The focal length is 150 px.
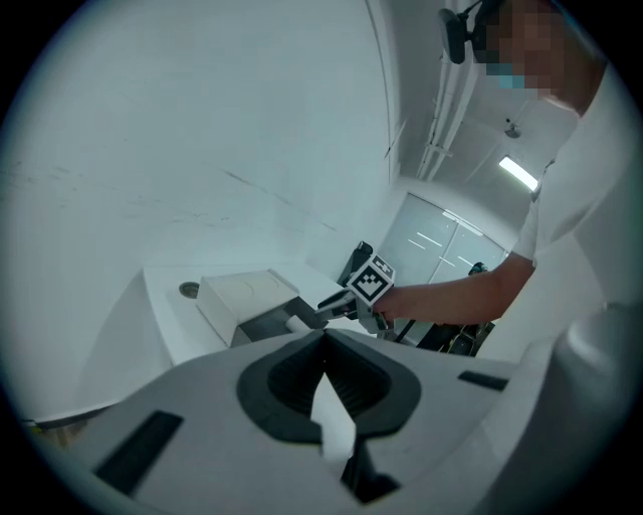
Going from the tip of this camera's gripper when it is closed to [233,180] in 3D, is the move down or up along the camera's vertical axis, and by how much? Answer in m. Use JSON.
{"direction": "up", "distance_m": 0.264}

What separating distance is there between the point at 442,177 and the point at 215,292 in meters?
3.26

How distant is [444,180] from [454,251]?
1.25 metres

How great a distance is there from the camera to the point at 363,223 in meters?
1.90

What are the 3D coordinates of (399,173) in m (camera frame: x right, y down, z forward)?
(1.364, -1.479, 2.325)

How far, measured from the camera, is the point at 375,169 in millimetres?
1238

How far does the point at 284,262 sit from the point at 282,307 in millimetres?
440

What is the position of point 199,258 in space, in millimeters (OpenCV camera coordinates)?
(-370, 3, 385)

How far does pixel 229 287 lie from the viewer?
301mm

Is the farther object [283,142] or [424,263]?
[424,263]

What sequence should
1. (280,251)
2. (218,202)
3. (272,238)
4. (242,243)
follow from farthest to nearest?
(280,251) > (272,238) > (242,243) > (218,202)

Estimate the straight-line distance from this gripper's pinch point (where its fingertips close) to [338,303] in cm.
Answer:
22.1

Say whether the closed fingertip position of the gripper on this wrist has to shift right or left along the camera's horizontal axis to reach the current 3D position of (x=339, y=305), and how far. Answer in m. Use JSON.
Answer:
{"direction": "right", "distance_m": 0.028}

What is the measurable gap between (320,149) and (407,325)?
7.884 feet

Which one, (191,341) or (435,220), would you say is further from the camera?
(435,220)

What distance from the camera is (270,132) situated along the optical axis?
357 millimetres

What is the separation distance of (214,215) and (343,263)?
185.4cm

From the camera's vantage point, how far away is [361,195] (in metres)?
1.29

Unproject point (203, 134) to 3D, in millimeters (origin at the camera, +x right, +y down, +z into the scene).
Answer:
(-261, -270, 227)

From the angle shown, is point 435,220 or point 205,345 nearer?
point 205,345

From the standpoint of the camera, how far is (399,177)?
2.35m

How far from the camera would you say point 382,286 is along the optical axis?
0.849ft

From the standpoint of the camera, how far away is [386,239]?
2.54 m

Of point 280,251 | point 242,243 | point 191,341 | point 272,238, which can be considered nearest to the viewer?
point 191,341

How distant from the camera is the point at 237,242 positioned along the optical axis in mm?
489

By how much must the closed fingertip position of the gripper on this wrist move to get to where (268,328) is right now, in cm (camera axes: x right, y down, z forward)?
(-13.9, 12.2, 23.0)

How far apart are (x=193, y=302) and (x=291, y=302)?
264 mm
